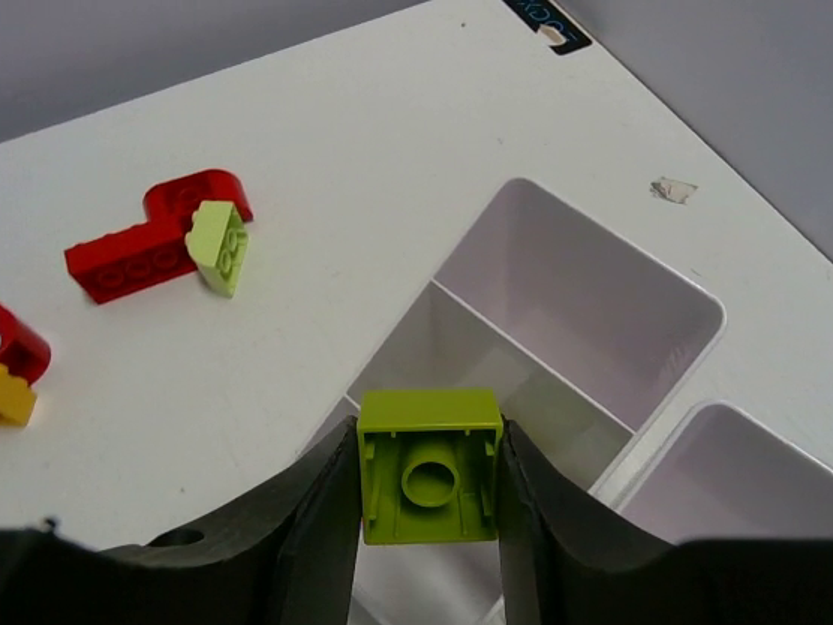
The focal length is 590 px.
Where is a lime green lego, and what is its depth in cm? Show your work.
Pixel: (429, 442)
Edge pixels: (429, 389), (432, 542)
Apparent size = √((432 − 429)² + (542 − 389)²) = 153 px
Physical size ≈ 3.6 cm
Distance from the camera = focal length × physical size ÷ apparent size = 590 × 3.6 ÷ 153 = 13.9 cm
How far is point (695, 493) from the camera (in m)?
0.209
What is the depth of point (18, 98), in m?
0.427
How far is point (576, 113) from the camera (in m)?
0.430
